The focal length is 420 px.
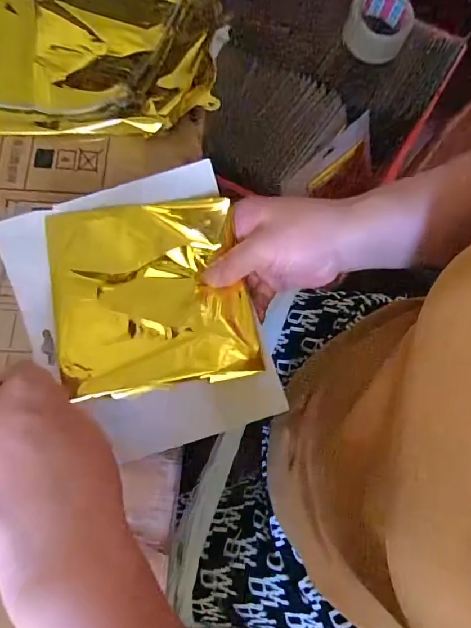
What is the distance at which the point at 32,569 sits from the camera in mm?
159

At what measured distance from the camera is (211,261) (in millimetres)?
318

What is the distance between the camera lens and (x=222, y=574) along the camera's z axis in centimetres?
43.6

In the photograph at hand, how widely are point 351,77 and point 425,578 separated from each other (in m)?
0.793

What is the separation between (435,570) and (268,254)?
19.9cm

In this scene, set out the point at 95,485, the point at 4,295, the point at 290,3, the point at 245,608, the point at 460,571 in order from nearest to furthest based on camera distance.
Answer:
the point at 460,571
the point at 95,485
the point at 4,295
the point at 245,608
the point at 290,3

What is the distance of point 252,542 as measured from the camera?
0.436m

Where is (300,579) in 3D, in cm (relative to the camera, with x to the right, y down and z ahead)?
(6.8, 27.1, 39.9)

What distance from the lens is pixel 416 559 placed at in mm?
172

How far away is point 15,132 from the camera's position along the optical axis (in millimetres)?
373

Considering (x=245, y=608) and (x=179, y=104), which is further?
(x=245, y=608)

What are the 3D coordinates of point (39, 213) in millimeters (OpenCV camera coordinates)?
(-137, -68, 307)

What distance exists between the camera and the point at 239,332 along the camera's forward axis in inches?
11.83

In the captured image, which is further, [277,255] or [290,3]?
[290,3]

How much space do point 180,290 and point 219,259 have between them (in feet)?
0.121

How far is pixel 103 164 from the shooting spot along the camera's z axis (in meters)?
0.374

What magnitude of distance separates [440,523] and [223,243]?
0.720 feet

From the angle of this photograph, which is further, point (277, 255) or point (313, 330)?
point (313, 330)

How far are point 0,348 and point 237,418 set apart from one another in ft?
0.611

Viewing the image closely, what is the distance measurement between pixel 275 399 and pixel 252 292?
0.085 meters

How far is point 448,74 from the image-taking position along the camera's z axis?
741 millimetres

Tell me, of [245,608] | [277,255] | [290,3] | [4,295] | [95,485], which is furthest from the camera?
[290,3]

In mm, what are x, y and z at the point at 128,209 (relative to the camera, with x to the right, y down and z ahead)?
(-74, -71, 305)
